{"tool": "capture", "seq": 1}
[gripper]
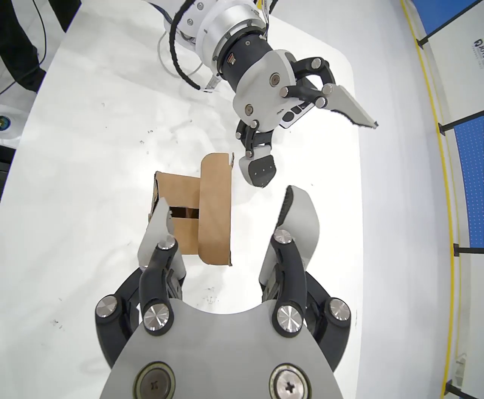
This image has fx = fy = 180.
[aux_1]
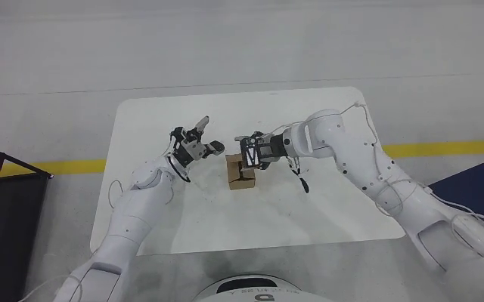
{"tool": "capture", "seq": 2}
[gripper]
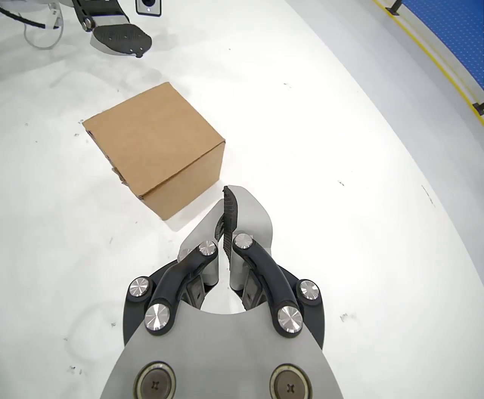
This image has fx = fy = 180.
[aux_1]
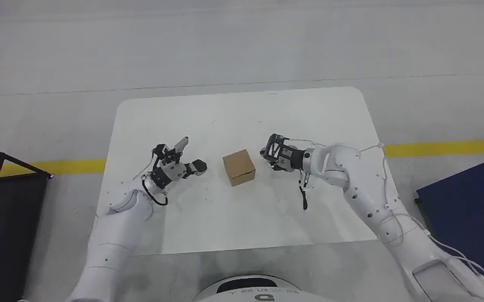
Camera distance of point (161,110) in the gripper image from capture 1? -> 0.284 metres
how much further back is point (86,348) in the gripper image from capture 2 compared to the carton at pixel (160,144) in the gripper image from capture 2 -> 0.026 metres
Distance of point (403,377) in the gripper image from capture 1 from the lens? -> 1.314 metres
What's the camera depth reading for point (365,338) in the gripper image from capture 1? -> 1.218 metres
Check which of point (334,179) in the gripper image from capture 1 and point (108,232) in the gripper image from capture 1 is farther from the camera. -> point (334,179) in the gripper image from capture 1
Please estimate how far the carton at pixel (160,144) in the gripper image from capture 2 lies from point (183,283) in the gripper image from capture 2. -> 0.108 metres
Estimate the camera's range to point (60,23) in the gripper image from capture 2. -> 0.221 metres
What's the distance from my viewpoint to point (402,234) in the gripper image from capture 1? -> 1.459 metres
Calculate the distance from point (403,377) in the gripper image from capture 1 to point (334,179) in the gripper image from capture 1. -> 2.181 metres
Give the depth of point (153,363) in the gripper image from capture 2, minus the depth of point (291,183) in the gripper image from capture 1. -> -0.285 metres
